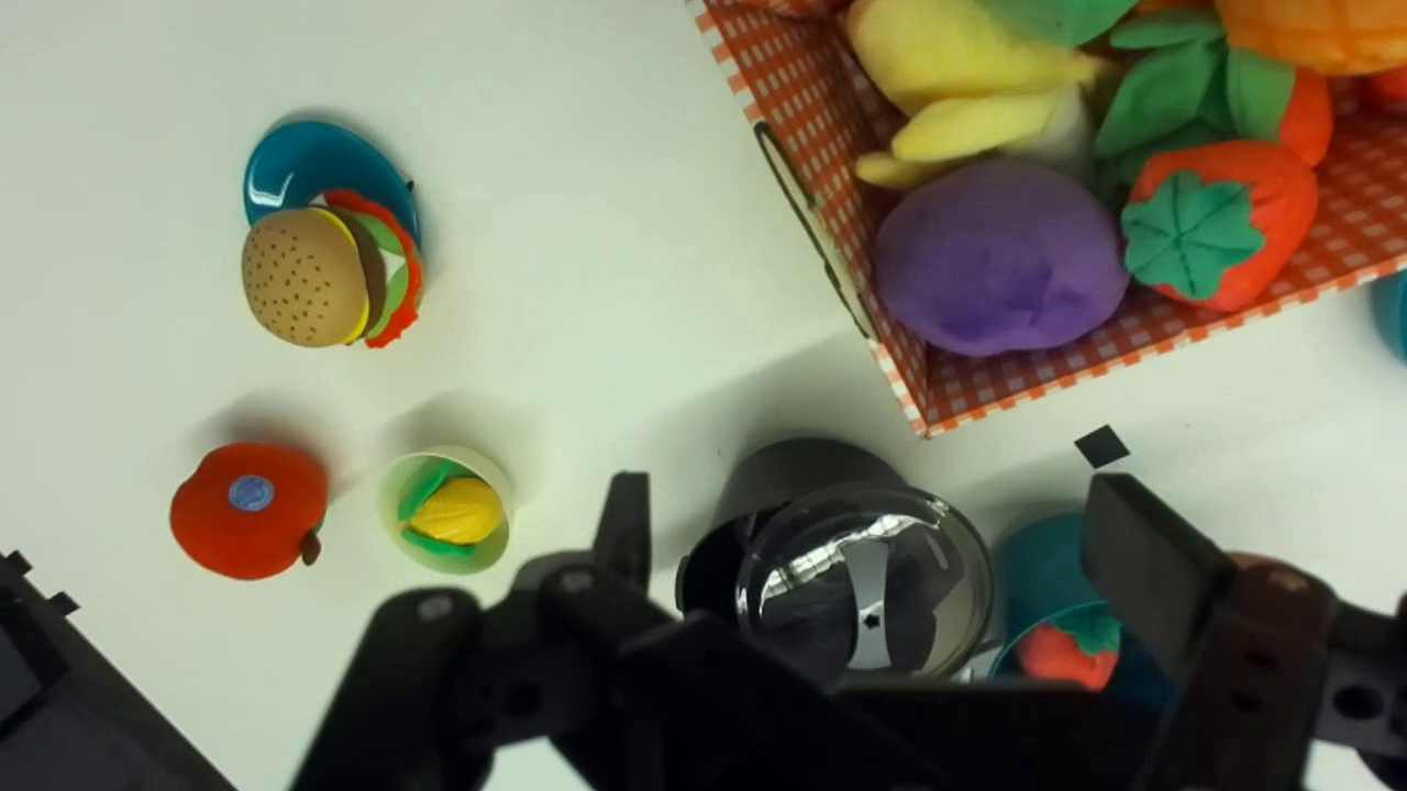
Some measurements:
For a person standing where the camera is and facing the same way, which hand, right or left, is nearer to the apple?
Left.
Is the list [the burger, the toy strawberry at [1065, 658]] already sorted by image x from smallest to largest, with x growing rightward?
Yes.
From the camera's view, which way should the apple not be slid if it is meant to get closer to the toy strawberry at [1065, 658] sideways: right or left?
Left.
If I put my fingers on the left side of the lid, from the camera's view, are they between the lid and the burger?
Yes.
